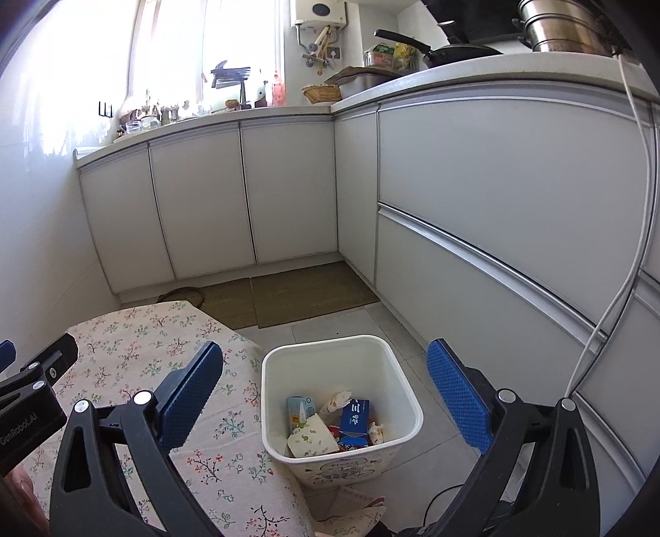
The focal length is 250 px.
Which is further off, point (220, 89) or point (515, 315)?

Point (220, 89).

Which is further off, point (210, 432) or point (336, 203)?

Point (336, 203).

Which is further off, point (151, 174) or point (170, 346)?

Point (151, 174).

Next, the distance between point (170, 346) and point (515, 315). A rough figure will do.

Roughly 66 cm.

Say how far point (151, 174) is from point (336, 203). A rough figure will do.

Roughly 84 cm.

Point (239, 205) is how far from the camera? A rough figure will do.

Roughly 101 cm.

